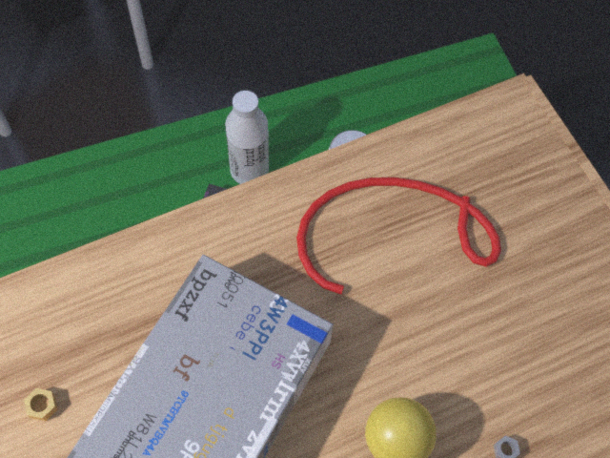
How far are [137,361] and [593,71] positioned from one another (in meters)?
1.947

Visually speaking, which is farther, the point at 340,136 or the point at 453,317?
the point at 340,136

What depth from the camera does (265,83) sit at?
2.136 metres

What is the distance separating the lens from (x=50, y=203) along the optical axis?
3.700 ft

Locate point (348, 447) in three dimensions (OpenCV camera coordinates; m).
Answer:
(0.025, 0.127, 0.501)

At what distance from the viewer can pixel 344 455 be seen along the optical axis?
499 millimetres

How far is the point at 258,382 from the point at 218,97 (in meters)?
1.696

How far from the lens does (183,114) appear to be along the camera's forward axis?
2.091m

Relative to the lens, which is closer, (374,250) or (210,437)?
(210,437)

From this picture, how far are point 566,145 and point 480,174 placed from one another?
6.6 centimetres

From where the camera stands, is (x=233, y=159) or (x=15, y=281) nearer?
(x=15, y=281)

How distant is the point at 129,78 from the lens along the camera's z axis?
2131mm

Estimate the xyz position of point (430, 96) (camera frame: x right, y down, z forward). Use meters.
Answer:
(0.177, -0.187, 1.216)

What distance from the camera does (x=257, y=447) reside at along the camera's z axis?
463 millimetres

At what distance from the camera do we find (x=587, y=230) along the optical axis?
56.5cm

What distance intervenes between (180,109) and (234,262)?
1.602 m

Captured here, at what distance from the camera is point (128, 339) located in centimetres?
52.5
